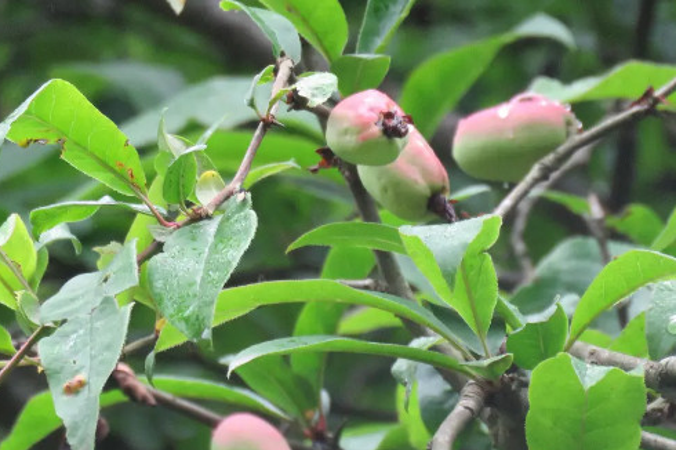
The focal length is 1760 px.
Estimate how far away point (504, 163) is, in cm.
57.9
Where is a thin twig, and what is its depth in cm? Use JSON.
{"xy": [8, 367], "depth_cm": 45.0}
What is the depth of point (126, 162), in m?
0.48
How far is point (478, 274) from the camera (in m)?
0.49
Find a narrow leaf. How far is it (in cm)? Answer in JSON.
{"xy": [83, 370], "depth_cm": 41.9}
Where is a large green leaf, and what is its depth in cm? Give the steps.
Pixel: (308, 293)
Opposite edges: (162, 331), (446, 326)
Size in pixels = sqrt((446 - 162)^2 + (331 - 326)^2) = 284 px
True size ≈ 8.0 cm
Distance from the camera = focal length * true size / size in pixels = 1760 * 8.0 / 284 = 49.6 cm
